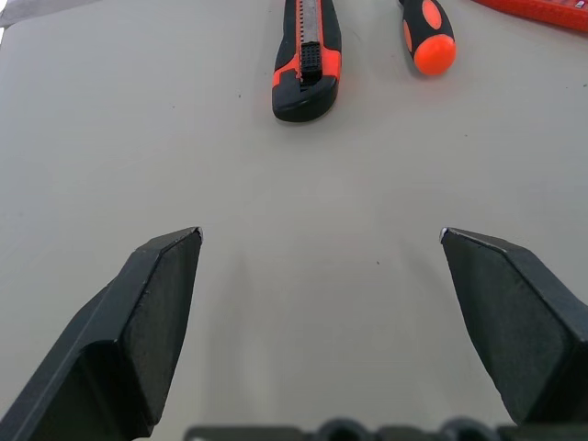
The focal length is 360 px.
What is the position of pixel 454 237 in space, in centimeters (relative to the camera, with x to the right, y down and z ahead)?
(4.3, 0.5, 9.8)

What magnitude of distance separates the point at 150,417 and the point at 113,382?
0.035ft

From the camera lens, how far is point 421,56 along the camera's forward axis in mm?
198

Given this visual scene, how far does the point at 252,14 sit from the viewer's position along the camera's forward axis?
0.829ft

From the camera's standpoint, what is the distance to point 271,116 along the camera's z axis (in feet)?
0.672

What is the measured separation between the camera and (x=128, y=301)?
6.3 cm

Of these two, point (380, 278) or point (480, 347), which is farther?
point (380, 278)

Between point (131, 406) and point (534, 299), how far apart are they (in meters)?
0.075

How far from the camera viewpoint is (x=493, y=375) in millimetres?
77

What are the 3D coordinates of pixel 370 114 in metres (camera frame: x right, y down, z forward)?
(0.041, -0.057, 0.196)

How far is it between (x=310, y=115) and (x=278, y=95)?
20 millimetres

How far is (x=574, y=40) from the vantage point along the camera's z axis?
7.88 inches

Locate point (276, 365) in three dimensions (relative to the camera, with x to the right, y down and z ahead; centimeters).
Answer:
(-0.7, 5.5, 13.8)

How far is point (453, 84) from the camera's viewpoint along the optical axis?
7.78 inches

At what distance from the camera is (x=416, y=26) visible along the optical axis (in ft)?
0.663

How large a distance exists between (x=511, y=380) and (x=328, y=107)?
0.528 feet

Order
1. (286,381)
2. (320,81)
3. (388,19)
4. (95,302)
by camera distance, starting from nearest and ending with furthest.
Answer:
(95,302)
(286,381)
(320,81)
(388,19)

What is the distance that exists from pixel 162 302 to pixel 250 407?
8.0cm

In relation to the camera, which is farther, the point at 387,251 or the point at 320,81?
the point at 320,81

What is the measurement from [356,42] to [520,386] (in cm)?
21.2

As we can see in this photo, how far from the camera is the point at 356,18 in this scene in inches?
9.32

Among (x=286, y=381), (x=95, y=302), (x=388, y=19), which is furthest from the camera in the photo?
(x=388, y=19)

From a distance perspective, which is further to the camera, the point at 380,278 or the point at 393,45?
the point at 393,45
